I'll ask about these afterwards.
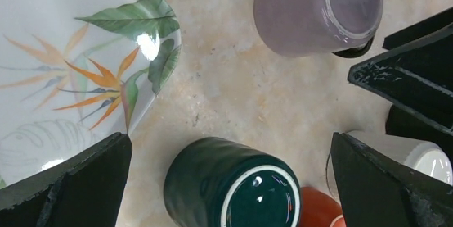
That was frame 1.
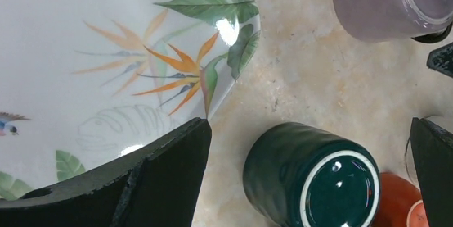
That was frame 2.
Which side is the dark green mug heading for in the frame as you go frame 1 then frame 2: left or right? right
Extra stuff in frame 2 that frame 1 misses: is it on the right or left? left
